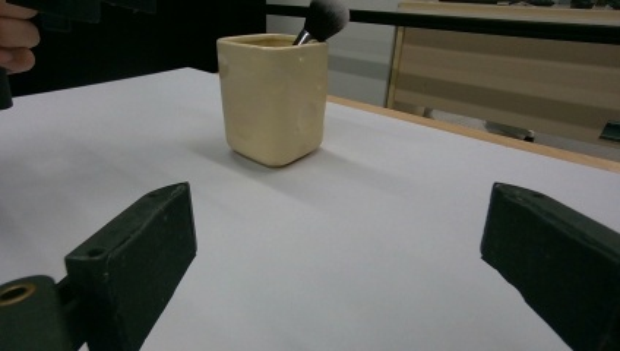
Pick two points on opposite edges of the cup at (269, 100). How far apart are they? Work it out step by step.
Real span ≈ 9.8 cm
Opposite edges: (222, 100), (326, 100)
Apparent span = 326 - 222 = 104 px
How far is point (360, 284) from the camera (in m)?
0.187
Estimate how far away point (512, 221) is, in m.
0.080
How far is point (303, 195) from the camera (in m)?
0.266
